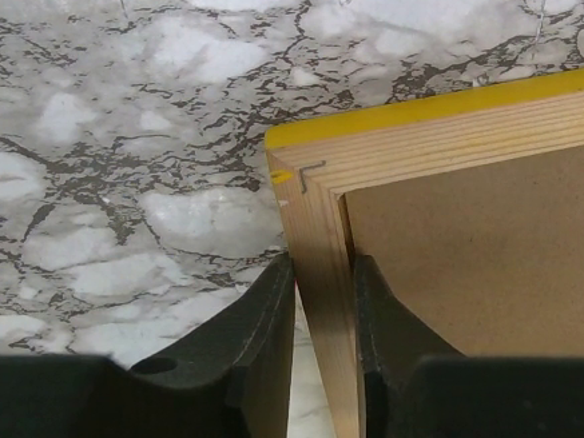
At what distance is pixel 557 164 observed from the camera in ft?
0.449

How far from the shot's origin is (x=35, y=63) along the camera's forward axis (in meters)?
0.138

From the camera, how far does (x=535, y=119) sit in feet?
0.409

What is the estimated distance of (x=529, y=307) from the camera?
159 mm

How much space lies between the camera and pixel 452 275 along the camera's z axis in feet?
0.501

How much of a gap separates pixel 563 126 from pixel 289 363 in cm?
8.9

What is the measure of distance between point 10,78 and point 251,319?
0.094 meters

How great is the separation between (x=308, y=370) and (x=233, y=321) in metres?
0.092

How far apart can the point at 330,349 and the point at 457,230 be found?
52 millimetres

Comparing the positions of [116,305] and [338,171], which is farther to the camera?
[116,305]

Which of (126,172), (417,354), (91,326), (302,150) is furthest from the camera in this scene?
(91,326)

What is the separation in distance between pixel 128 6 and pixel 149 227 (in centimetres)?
6.1

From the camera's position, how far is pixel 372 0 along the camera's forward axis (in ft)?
0.426

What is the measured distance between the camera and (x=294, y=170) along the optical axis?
5.04 inches

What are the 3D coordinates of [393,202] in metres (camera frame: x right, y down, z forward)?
(0.028, -0.005, 0.141)

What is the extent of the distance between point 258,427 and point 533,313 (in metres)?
0.115

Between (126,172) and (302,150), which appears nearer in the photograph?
(302,150)

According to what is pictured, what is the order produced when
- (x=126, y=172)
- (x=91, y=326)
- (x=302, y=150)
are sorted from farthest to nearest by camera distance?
(x=91, y=326) → (x=126, y=172) → (x=302, y=150)

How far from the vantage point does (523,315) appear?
0.160 meters

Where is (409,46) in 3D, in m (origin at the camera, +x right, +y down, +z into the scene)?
(0.031, -0.046, 0.135)

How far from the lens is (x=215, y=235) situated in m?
0.159

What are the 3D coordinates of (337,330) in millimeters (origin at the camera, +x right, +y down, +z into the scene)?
(14, 33, 154)

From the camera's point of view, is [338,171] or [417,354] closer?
[417,354]
